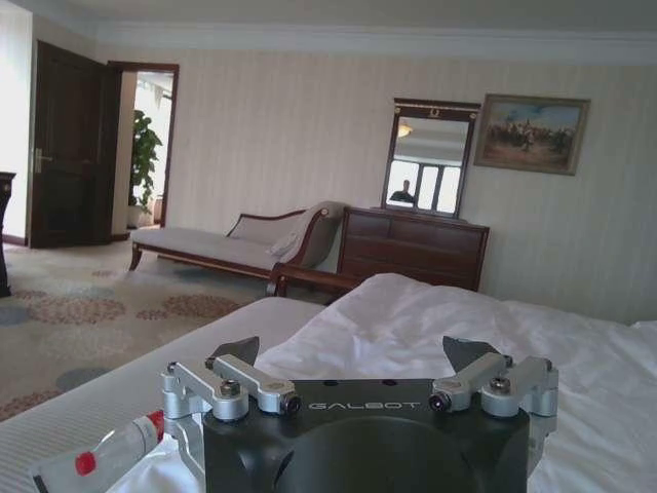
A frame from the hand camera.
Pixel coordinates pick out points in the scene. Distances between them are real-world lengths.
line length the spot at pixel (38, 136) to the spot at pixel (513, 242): 4.39 metres
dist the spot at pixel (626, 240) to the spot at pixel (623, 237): 0.03 metres
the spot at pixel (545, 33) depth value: 3.19 metres
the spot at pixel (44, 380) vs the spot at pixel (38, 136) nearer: the spot at pixel (44, 380)
